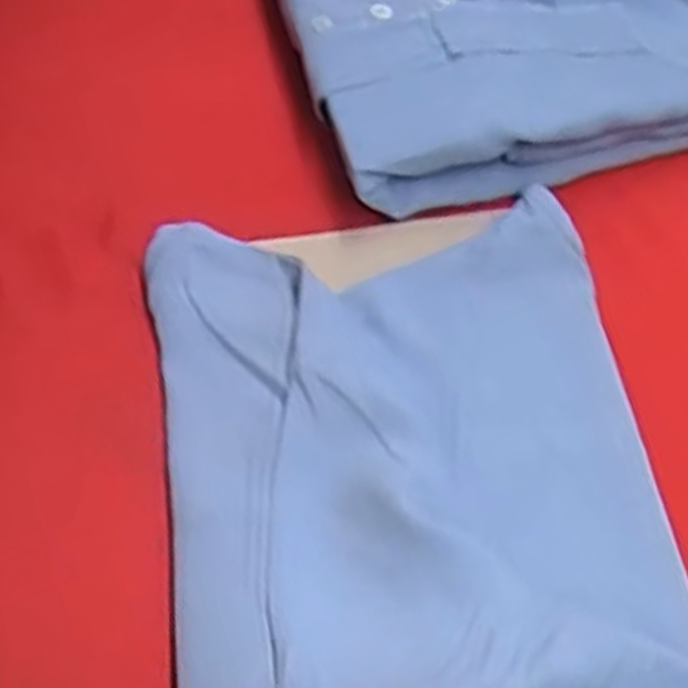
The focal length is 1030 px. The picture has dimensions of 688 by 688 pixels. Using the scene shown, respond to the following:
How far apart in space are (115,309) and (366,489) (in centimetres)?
16.7

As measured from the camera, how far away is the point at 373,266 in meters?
0.52

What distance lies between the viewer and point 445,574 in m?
0.40

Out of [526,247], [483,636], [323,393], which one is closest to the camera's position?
[483,636]

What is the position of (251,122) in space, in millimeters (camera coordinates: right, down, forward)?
(-47, -114, 537)

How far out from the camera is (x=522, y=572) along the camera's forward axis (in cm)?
40.6

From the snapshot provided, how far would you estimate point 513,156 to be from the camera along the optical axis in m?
0.52

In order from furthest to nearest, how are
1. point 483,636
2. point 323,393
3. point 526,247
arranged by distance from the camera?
point 526,247
point 323,393
point 483,636

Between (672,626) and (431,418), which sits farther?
(431,418)

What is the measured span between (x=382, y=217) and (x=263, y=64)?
11.6 cm

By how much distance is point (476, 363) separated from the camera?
46.8cm

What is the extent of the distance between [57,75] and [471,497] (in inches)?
12.57

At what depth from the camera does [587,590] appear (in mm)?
404

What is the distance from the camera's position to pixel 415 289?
487 millimetres

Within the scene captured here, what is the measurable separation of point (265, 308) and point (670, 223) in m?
0.21

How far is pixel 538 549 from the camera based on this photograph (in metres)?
0.41

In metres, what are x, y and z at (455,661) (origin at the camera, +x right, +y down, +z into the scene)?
(0.041, 0.118, 0.377)

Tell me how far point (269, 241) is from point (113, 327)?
8.6cm

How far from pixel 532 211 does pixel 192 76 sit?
0.643 feet

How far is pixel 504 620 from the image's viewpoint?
1.283 feet

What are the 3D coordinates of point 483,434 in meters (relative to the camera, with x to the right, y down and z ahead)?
(0.061, 0.040, 0.447)

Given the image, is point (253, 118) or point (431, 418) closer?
point (431, 418)
